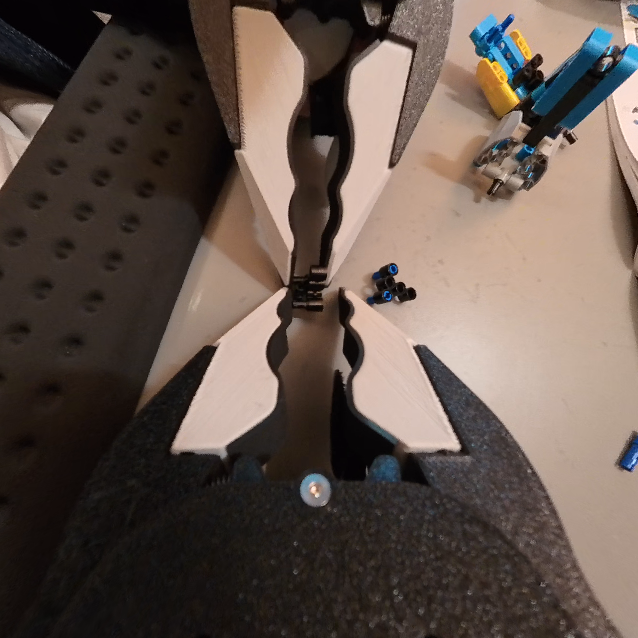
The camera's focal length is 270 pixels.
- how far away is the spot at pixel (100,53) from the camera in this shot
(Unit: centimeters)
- roughly 16.1cm
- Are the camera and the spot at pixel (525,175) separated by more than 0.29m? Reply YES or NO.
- NO
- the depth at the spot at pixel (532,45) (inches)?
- roughly 8.8in
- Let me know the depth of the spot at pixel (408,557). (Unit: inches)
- roughly 1.7in
